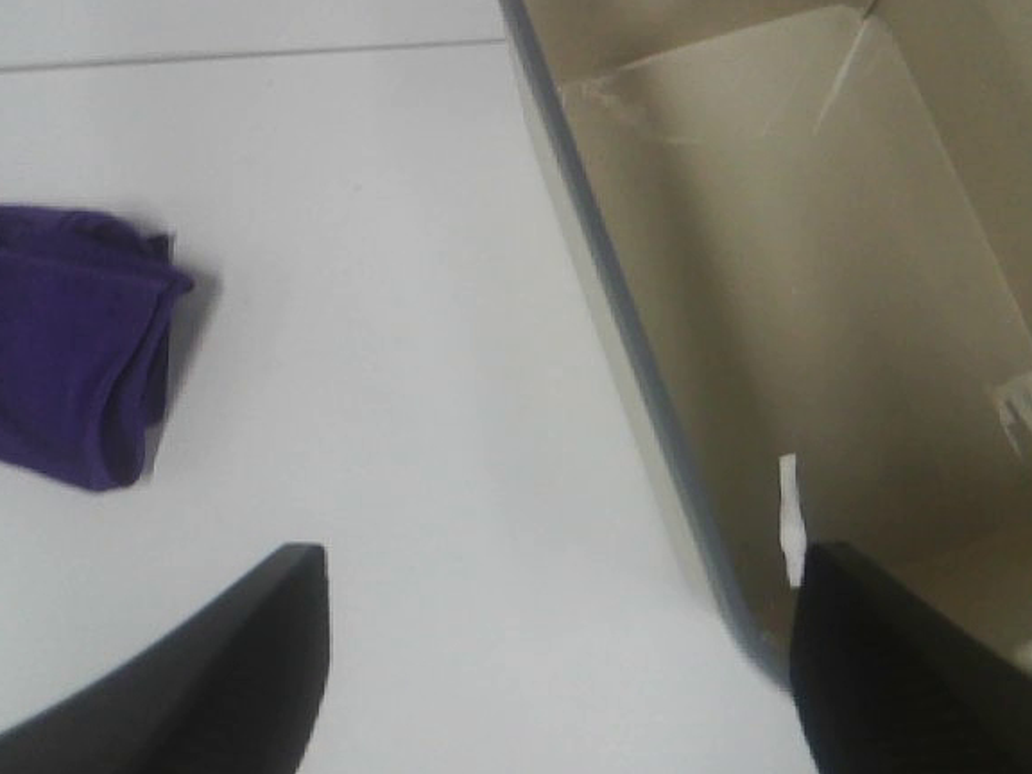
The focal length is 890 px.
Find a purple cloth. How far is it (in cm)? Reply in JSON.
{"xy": [86, 291], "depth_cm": 44.8}
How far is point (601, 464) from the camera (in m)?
0.464
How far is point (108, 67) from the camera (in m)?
0.510
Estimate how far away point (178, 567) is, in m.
0.458
